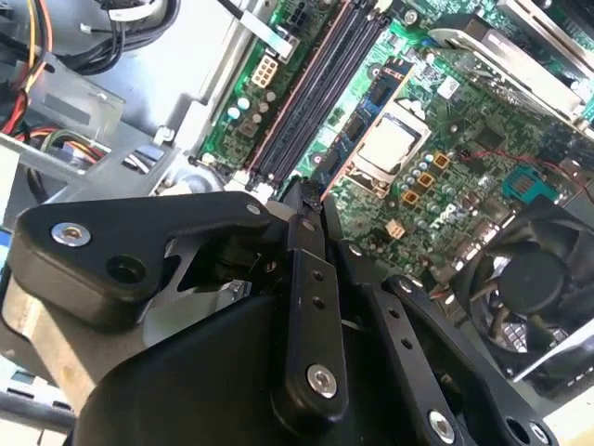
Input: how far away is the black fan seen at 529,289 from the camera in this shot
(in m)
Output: The depth is 0.228 m.
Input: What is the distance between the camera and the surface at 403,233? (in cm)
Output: 32.1 cm, roughly.
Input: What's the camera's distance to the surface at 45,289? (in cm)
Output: It's about 6.5 cm away.
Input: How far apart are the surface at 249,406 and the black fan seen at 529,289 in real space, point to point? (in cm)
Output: Around 22.8 cm, point to point.
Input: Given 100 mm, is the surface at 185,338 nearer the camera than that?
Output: Yep.
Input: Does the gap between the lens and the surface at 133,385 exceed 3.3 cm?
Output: Yep.
